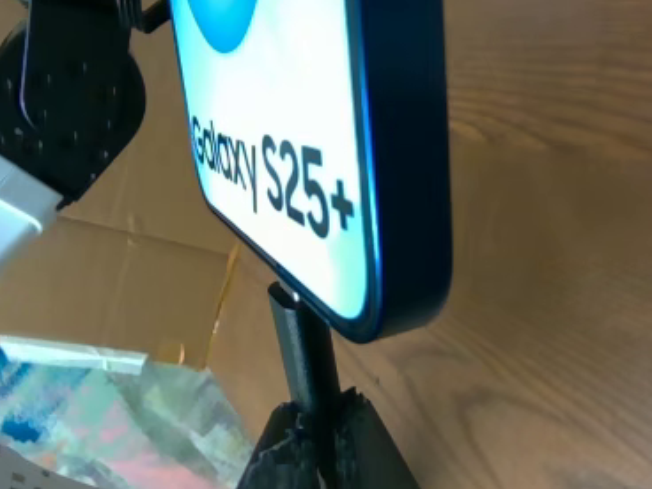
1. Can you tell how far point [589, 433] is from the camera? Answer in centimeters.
Point [589, 433] lies at roughly 37.5 cm from the camera.
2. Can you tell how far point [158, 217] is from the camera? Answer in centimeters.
Point [158, 217] lies at roughly 93.4 cm from the camera.
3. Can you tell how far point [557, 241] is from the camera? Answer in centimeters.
Point [557, 241] lies at roughly 42.9 cm from the camera.
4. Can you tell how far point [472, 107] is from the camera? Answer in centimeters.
Point [472, 107] lies at roughly 54.5 cm from the camera.
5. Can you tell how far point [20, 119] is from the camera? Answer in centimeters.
Point [20, 119] lies at roughly 21.5 cm from the camera.
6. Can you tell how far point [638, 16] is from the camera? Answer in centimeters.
Point [638, 16] lies at roughly 41.0 cm from the camera.
